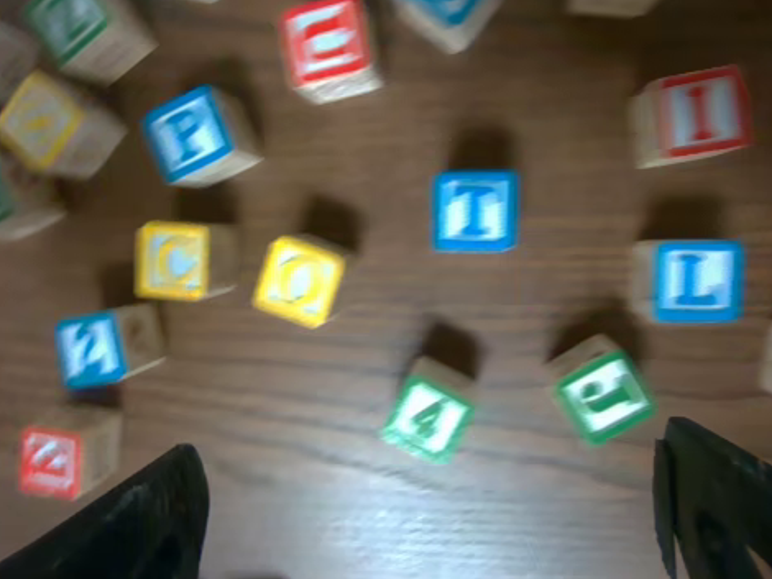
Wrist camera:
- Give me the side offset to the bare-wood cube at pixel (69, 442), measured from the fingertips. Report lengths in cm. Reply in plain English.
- The left/right displacement of the bare-wood cube at pixel (69, 442) relative to the tool tip is 15.7 centimetres to the left.
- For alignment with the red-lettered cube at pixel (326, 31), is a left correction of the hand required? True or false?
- true
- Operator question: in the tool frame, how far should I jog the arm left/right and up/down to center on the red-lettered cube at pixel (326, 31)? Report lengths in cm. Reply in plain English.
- The sideways and vertical offset from the gripper's axis to the red-lettered cube at pixel (326, 31) is 3.6 centimetres to the left and 7.5 centimetres up.
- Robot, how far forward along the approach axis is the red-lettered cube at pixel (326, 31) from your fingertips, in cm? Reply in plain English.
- The forward distance from the fingertips along the tool axis to the red-lettered cube at pixel (326, 31) is 15.6 centimetres.
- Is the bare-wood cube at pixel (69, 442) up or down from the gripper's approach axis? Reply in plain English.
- For pointing at the bare-wood cube at pixel (69, 442), the required vertical shift in the tool frame is down.
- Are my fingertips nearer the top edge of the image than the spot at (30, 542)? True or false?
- True.
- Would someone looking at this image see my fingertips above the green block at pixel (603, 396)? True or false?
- False.
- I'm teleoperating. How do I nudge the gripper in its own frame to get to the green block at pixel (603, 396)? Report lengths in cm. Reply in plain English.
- The hand-frame displacement from the fingertips to the green block at pixel (603, 396) is 7.2 centimetres to the right, 5.5 centimetres down and 10.0 centimetres forward.
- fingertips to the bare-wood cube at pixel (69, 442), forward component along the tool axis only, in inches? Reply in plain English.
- Only counting the approach direction, the bare-wood cube at pixel (69, 442) is forward of the fingertip plane by 4.5 inches.
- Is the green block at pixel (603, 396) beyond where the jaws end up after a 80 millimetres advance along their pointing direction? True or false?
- true
